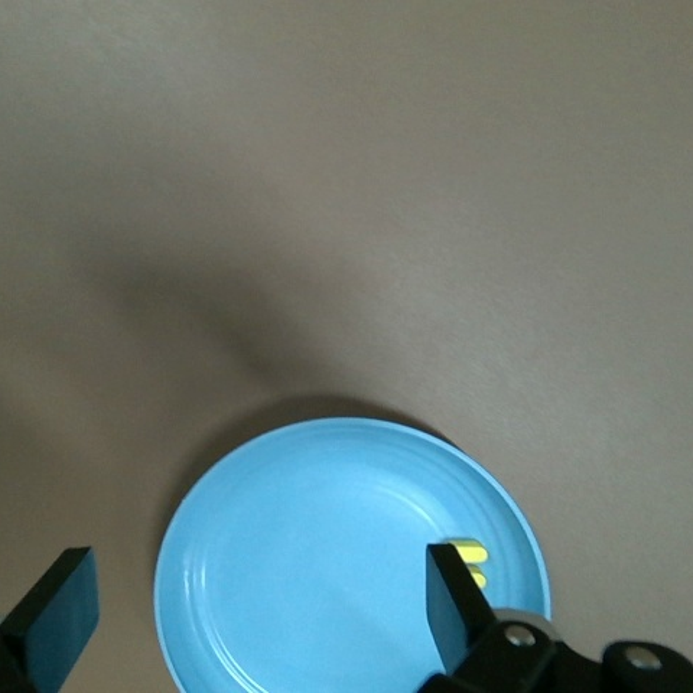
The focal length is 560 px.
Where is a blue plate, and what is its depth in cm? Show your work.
Pixel: (290, 571)
Edges: (159, 555), (540, 555)
Size in pixels = 540 − 159 = 381 px
Real size ≈ 18.6 cm
Distance from the camera = focal length × real size / size in pixels = 560 × 18.6 / 381 = 27.3 cm
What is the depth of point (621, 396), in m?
0.282
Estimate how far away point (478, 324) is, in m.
0.284
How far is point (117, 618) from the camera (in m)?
0.314
